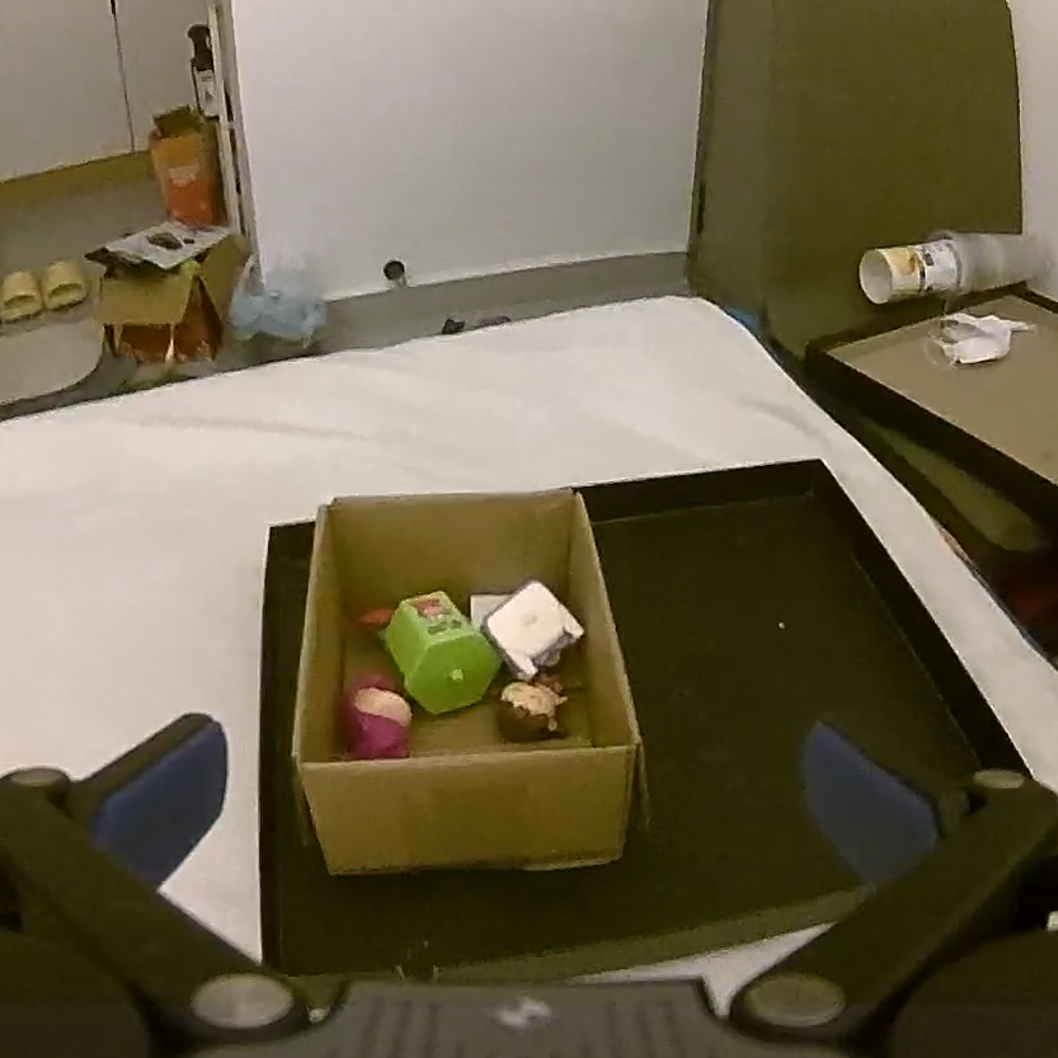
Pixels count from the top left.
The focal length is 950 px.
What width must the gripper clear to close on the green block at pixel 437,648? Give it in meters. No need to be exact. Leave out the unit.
0.07
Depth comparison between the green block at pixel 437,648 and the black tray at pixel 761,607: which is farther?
black tray
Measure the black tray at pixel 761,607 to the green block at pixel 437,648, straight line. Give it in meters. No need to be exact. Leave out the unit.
0.21
